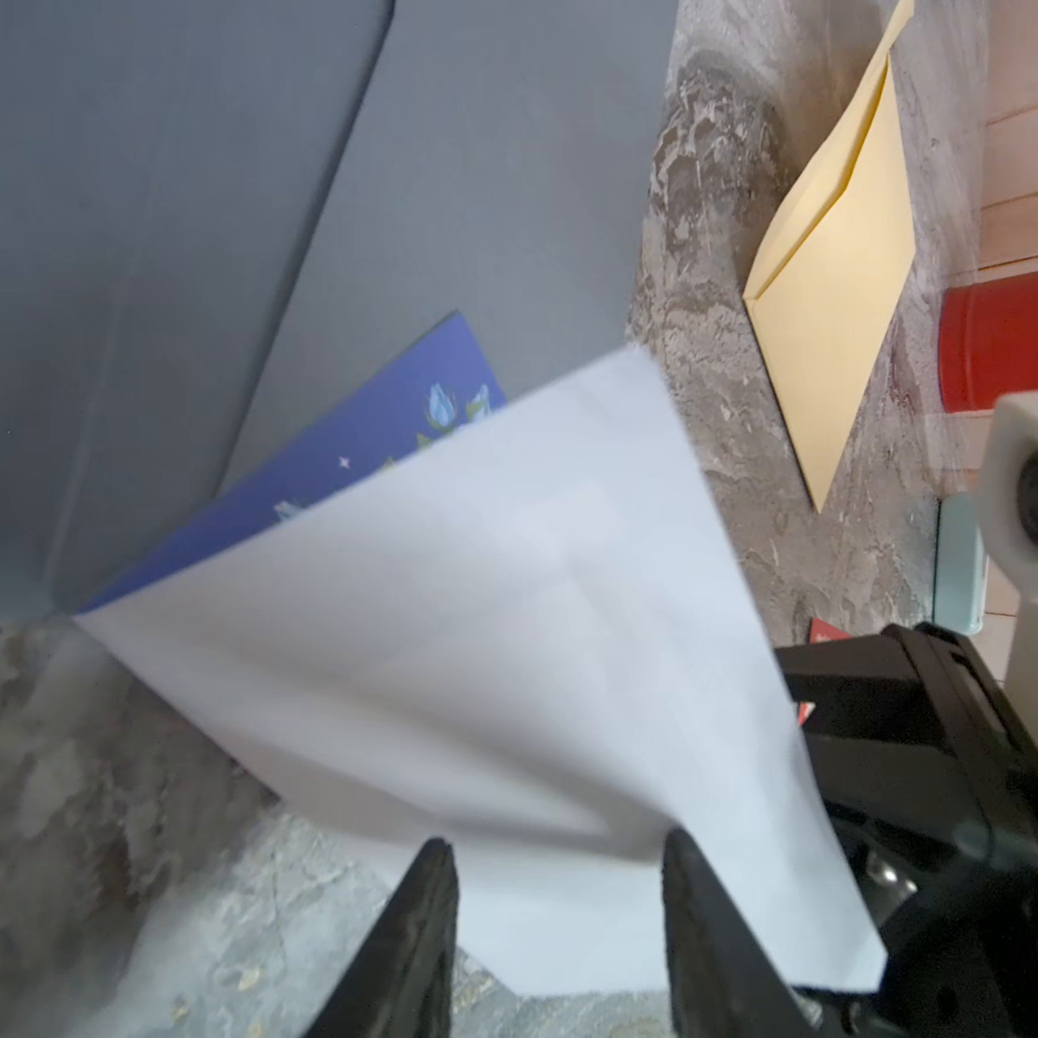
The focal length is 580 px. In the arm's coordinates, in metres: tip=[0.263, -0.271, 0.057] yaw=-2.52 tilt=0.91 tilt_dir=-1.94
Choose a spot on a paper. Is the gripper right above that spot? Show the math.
Paper: pixel (839, 246)
Going straight down, the gripper lands at: (511, 831)
Gap right in the image ≈ 0.222 m
Gap up in the image ≈ 0.171 m
Image right, in the arm's axes = (cos(yaw), sin(yaw)) = (cos(-2.52), sin(-2.52)) = (-0.813, -0.582)
Image up, in the arm's axes = (-sin(yaw), cos(yaw)) = (0.582, -0.813)
Move = gap right * image right + gap up * image up = 0.222 * (-0.813, -0.582) + 0.171 * (0.582, -0.813) = (-0.081, -0.268) m
New position = tip + move = (0.263, -0.271) + (-0.081, -0.268) = (0.182, -0.539) m
Length of the move = sqrt((-0.081)^2 + (-0.268)^2) = 0.280 m
Lined up (within 0.02 m)? 0.280 >= 0.02, so no
